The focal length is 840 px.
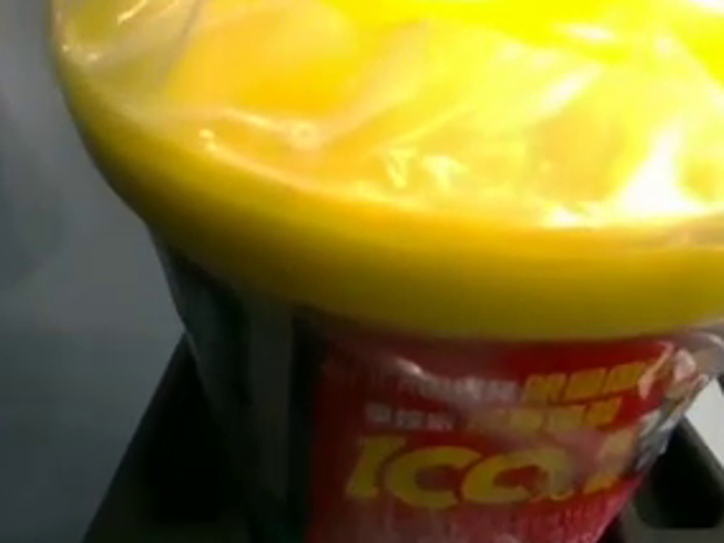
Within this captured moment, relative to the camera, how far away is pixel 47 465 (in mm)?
259

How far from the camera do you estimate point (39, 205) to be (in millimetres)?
345

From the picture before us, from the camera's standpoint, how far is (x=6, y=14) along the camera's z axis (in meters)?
0.45

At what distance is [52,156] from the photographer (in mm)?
367

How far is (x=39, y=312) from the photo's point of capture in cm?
30.4

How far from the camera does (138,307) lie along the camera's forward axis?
1.006ft

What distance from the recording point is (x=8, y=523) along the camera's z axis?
0.801 feet
